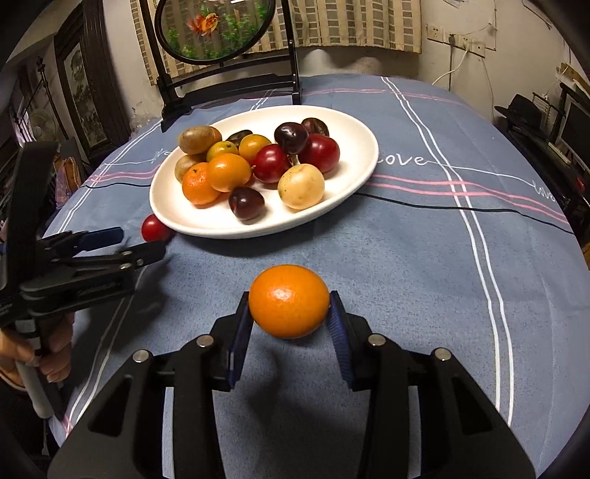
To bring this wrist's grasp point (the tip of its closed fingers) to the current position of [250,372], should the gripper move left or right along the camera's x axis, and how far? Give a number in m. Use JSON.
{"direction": "left", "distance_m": 0.027}

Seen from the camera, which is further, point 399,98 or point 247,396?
point 399,98

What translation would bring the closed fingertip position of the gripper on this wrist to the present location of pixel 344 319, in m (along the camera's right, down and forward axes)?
(0.021, -0.003, -0.039)

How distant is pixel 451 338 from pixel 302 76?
118.5 centimetres

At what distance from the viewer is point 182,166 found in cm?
22.7

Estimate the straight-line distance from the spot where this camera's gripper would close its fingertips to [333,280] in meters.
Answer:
0.04

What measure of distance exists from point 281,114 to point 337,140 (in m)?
0.11

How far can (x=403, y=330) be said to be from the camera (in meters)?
0.12

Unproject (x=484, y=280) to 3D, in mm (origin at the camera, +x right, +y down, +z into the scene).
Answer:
(152, 31, 129)

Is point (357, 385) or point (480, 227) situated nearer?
point (357, 385)

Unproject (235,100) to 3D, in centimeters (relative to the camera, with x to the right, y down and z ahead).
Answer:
(-14.5, -35.5, 48.3)

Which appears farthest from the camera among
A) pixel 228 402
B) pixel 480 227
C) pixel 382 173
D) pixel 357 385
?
pixel 382 173

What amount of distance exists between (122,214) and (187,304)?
0.645 ft

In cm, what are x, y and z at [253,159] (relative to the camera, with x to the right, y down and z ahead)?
(-4.0, -8.4, 22.3)

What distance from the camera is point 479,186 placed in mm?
179

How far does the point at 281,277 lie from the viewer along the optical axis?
100 millimetres

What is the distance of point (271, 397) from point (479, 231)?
0.692 ft

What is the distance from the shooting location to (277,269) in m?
0.10

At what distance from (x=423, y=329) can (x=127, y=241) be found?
29.4 centimetres

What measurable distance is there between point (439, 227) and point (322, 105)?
32.5cm

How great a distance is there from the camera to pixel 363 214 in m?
0.19

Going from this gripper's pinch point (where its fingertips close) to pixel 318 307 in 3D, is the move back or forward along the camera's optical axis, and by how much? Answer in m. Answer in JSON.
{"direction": "back", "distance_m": 0.031}

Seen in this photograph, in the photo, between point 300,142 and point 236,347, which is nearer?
point 236,347

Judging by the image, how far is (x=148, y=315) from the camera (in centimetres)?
15.2

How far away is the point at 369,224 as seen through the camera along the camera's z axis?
17.9 centimetres

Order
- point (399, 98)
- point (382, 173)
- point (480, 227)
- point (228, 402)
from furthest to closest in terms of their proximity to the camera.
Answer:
point (399, 98) → point (382, 173) → point (480, 227) → point (228, 402)

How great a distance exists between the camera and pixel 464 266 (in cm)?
14.0
